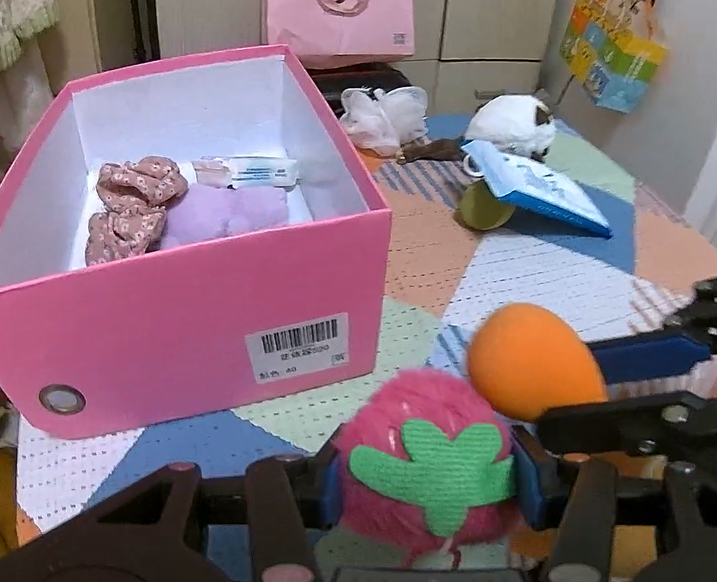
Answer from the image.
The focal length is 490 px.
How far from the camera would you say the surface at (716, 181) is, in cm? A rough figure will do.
Depth: 83 cm.

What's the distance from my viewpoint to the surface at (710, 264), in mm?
Approximately 364 mm.

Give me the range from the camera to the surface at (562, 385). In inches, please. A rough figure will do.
Its depth is about 6 in.

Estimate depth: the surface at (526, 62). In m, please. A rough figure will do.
The depth is 1.26 m.

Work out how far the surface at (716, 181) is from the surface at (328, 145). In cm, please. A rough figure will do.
Estimated: 96 cm.

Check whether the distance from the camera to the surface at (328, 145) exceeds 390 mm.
No

